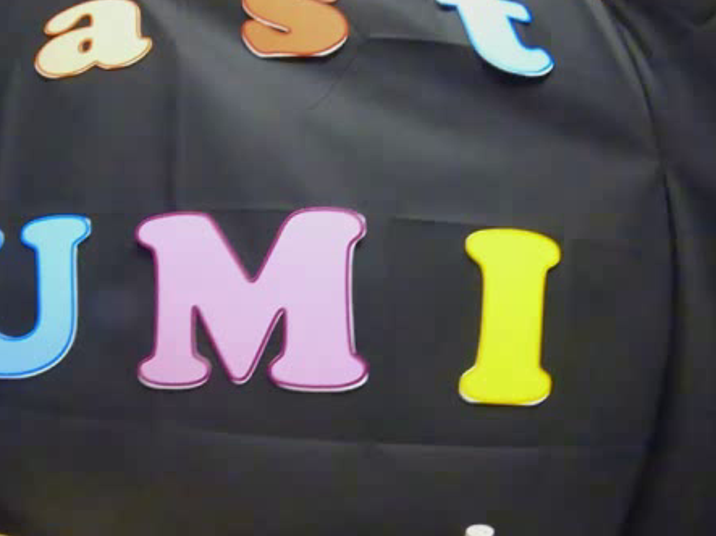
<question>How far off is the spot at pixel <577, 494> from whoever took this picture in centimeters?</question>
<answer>The spot at pixel <577, 494> has a depth from the camera of 77.8 cm.</answer>
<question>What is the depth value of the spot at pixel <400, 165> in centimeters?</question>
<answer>The depth at the spot at pixel <400, 165> is 81.0 cm.</answer>
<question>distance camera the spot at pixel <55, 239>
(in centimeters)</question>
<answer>From the lens, the spot at pixel <55, 239> is about 72.4 cm away.</answer>
